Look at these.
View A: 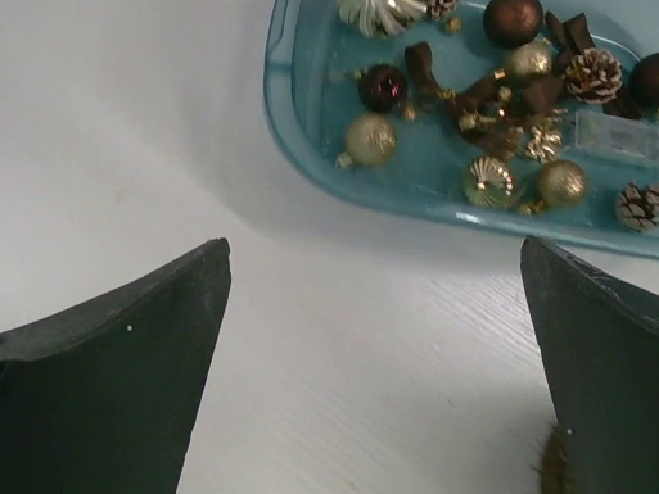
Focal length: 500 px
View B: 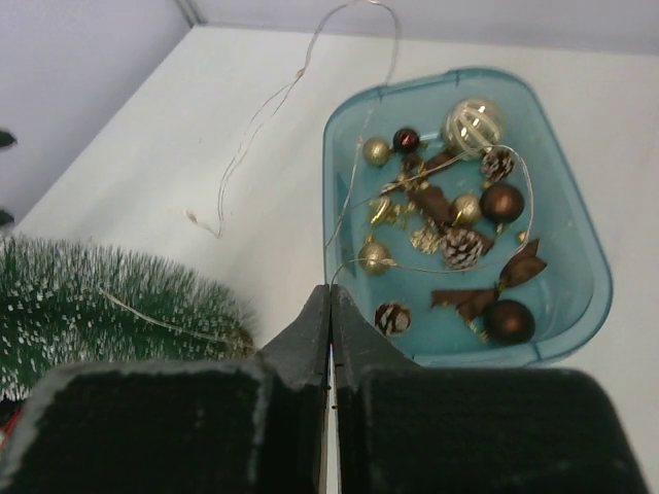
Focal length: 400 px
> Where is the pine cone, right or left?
right
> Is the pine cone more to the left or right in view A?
right
